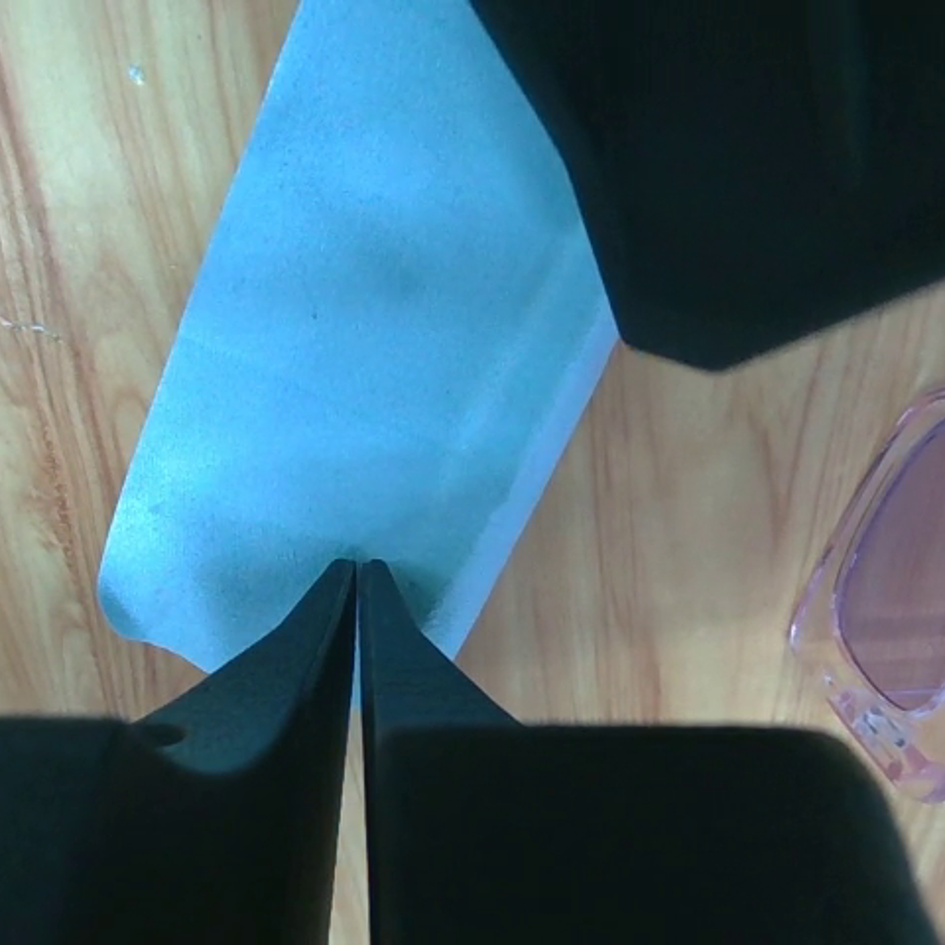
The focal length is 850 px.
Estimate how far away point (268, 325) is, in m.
0.128
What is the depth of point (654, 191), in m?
0.073
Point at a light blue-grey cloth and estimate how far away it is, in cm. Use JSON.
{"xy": [394, 345], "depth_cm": 13.2}
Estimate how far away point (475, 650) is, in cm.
16.4
